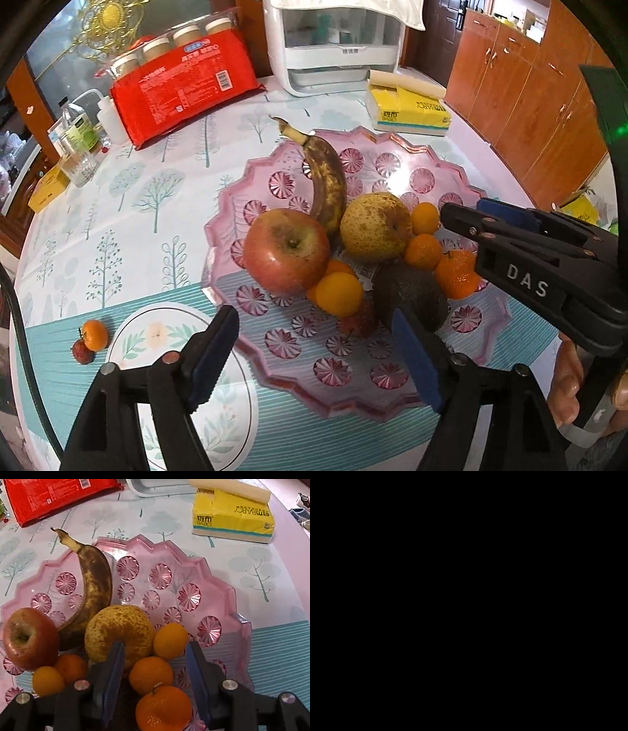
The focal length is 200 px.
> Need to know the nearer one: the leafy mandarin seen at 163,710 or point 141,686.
leafy mandarin seen at 163,710
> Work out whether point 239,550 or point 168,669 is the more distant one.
point 239,550
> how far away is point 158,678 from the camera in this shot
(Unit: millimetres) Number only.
163
